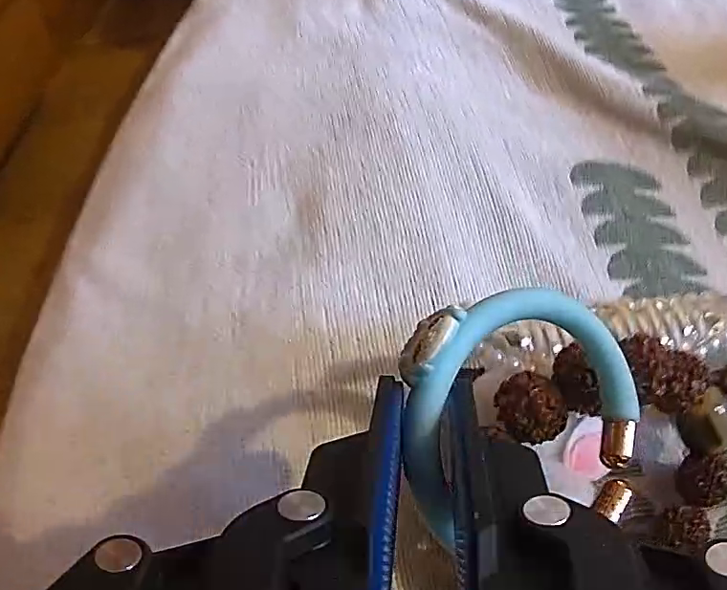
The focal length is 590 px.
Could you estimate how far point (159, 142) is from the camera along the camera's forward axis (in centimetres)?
30.2

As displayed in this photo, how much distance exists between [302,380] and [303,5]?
0.27 meters

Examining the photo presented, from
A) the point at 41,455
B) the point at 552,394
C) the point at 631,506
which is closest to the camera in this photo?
the point at 552,394

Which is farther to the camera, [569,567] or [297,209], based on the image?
[297,209]

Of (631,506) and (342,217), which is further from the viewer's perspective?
(342,217)

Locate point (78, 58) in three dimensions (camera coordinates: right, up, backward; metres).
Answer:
(-0.662, 0.520, -1.161)

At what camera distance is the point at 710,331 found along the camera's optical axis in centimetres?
17.2

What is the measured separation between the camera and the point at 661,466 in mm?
176

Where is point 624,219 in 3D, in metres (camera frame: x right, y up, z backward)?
(0.112, 0.032, -0.236)

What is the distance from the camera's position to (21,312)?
78.7 centimetres

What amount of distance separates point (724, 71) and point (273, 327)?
29.0cm

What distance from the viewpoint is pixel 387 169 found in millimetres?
253

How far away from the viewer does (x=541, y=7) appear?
13.11 inches

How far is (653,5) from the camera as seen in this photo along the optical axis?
33.2 centimetres

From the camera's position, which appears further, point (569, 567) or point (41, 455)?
point (41, 455)

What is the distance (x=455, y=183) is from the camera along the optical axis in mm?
246

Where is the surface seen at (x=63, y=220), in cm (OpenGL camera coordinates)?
(-49.7, 11.3, -88.2)

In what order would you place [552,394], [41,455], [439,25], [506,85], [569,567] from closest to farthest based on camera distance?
[569,567]
[552,394]
[41,455]
[506,85]
[439,25]

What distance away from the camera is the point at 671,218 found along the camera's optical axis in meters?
0.24

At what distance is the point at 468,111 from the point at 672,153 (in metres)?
0.10

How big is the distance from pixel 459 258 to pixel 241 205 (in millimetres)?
100

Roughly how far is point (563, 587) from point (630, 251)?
191mm
